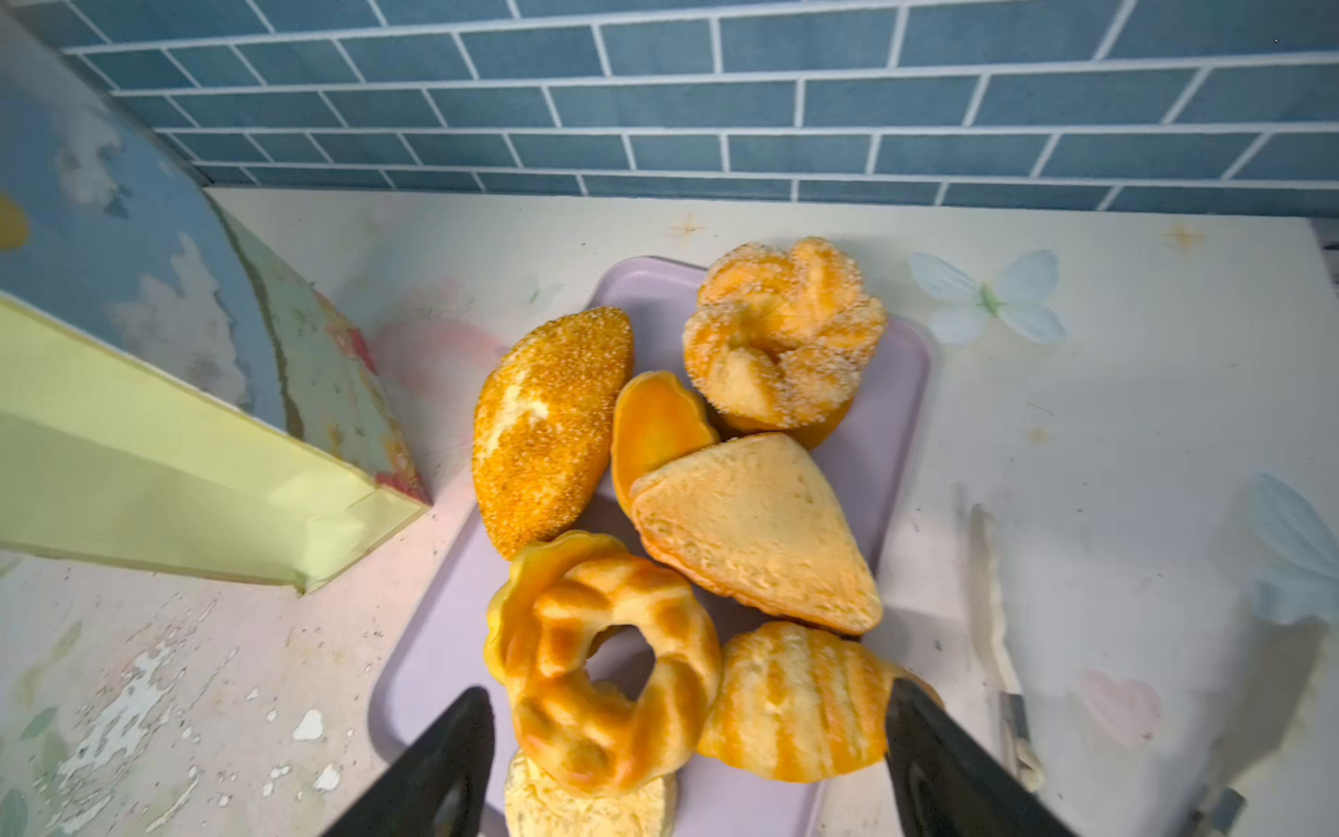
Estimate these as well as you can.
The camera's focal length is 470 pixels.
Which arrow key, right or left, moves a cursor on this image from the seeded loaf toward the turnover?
right
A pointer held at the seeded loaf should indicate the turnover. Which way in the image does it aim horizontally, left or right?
right
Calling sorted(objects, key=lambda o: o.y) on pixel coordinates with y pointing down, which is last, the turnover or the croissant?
the croissant
